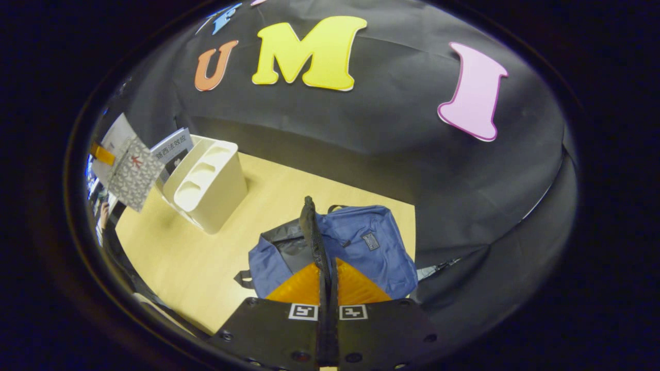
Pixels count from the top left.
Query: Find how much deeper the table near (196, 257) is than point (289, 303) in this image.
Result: around 0.300 m
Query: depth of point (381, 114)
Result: around 0.358 m
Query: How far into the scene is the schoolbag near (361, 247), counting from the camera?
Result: around 0.413 m
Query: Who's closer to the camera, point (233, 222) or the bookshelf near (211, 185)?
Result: the bookshelf near (211, 185)
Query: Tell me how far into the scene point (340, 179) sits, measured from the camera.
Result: around 0.597 m
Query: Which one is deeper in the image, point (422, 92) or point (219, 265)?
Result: point (219, 265)
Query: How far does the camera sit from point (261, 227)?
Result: around 0.470 m
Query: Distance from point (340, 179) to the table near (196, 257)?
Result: around 0.572 m
